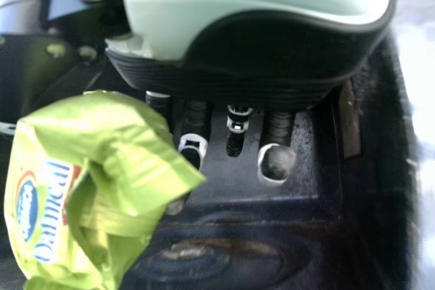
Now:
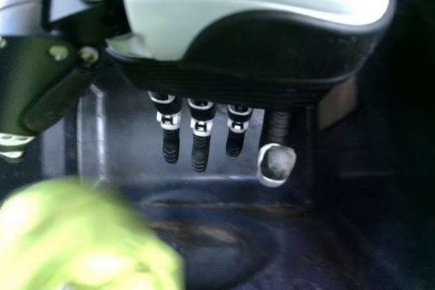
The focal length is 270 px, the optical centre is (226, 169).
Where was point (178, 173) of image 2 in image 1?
[225, 195]
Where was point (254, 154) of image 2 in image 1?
[291, 176]
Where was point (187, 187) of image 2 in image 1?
[233, 208]
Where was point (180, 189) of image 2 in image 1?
[227, 210]
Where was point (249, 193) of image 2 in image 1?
[288, 211]
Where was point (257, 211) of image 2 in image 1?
[295, 227]
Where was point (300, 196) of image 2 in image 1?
[332, 212]
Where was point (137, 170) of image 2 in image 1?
[189, 194]
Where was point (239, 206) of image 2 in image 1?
[280, 223]
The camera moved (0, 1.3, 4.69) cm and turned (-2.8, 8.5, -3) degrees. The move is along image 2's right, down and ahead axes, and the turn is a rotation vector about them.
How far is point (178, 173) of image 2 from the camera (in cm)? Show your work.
Match in image 1: (225, 195)
Lens distortion: small
Corrected for the turn = (225, 195) rotated by (2.8, -8.5, 3) degrees = (184, 181)
Disparity in y = 181 − 173 = 8 px, too small to triangulate
Depth ≈ 32.8 cm
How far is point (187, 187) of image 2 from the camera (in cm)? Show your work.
Match in image 1: (233, 208)
Lens distortion: small
Corrected for the turn = (233, 208) rotated by (2.8, -8.5, 3) degrees = (191, 194)
Disparity in y = 194 − 187 = 7 px, too small to triangulate
Depth ≈ 32.0 cm
